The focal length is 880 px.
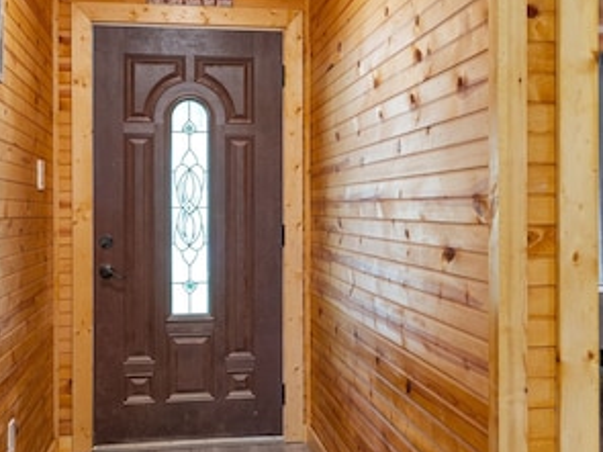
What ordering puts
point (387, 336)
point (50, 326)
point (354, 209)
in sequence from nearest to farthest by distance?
point (387, 336), point (354, 209), point (50, 326)

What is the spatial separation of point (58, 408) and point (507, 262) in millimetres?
3276

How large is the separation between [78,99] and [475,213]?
299 cm

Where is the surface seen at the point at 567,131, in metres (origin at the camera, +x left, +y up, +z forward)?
(-0.58, 0.20, 1.86)

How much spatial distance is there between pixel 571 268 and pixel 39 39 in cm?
295

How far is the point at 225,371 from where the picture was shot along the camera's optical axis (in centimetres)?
467

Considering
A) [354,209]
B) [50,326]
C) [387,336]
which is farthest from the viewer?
[50,326]

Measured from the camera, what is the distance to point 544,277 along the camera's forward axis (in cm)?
189

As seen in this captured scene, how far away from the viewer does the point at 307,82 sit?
465 cm

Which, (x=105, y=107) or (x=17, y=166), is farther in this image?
(x=105, y=107)

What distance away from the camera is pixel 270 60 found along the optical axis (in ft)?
15.3

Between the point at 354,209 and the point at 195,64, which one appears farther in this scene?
the point at 195,64

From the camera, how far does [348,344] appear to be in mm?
3654

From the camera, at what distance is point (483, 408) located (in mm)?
1982

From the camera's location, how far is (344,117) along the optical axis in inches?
146

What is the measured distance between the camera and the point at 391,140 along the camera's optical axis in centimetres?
288

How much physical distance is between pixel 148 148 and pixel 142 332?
0.95m

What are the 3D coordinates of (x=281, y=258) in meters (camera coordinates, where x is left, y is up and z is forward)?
(0.10, -0.17, 4.69)

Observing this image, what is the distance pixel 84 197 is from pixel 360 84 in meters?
1.79

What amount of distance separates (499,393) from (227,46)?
10.4ft

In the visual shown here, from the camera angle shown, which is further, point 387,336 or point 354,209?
point 354,209

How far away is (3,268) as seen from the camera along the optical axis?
3.11m

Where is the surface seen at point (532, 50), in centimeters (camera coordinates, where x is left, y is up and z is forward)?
(-50, 38, 187)
